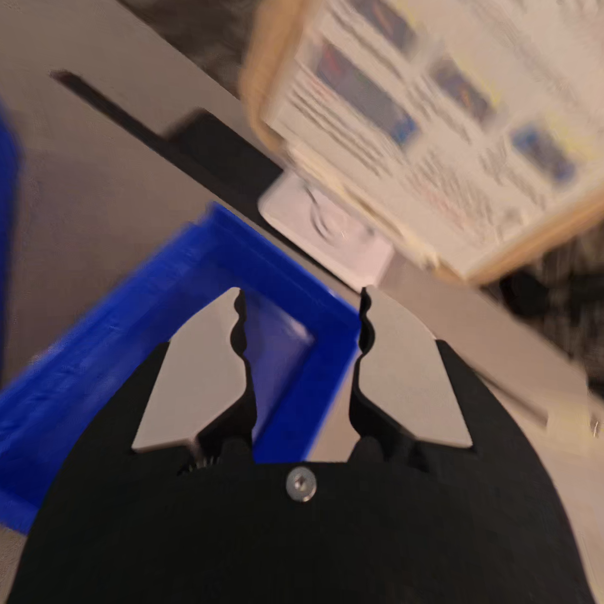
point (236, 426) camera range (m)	0.072
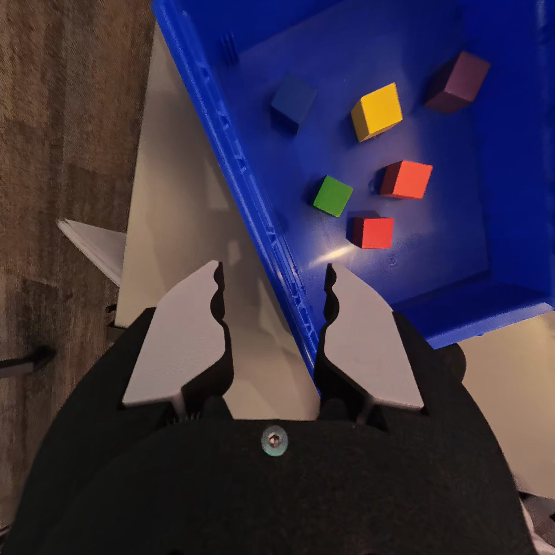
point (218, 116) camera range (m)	0.125
